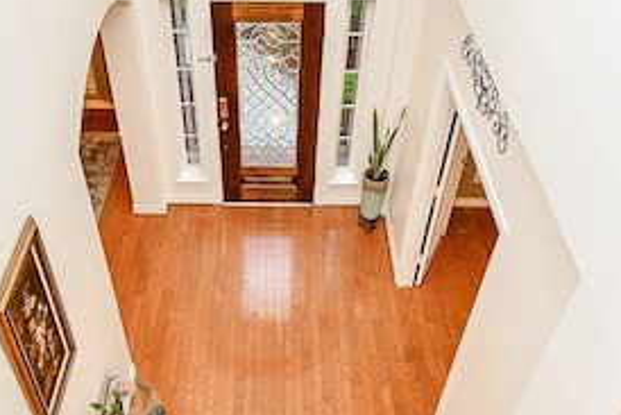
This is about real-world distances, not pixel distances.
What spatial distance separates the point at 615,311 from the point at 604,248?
0.65ft

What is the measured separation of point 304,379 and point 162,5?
285 centimetres

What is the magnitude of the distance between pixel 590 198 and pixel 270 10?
352 cm

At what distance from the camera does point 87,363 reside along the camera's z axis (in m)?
3.57

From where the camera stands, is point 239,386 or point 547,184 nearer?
point 547,184

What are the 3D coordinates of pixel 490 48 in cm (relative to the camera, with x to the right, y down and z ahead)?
(77, -67, 315)

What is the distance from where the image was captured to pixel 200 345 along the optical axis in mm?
5059

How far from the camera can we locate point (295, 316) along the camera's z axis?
5.31 metres

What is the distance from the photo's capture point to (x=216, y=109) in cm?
569

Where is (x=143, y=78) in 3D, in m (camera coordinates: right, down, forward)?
(-1.28, -0.97, 5.35)

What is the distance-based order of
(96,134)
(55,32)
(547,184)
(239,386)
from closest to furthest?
(547,184) → (55,32) → (239,386) → (96,134)

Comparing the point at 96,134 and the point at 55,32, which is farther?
the point at 96,134

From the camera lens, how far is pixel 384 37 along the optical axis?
5.27 m

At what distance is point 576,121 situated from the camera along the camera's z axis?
7.55ft

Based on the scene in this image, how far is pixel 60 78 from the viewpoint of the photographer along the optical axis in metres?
3.22

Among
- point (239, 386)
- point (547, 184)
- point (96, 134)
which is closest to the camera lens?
point (547, 184)

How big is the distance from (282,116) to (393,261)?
1509 mm

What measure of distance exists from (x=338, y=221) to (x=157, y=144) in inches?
66.9

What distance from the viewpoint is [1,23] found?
254 centimetres

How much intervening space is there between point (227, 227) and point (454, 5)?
109 inches

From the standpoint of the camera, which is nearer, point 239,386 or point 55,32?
point 55,32

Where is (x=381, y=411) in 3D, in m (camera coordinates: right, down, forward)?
(0.48, 1.40, 4.70)

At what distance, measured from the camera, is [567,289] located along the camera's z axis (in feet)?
8.60
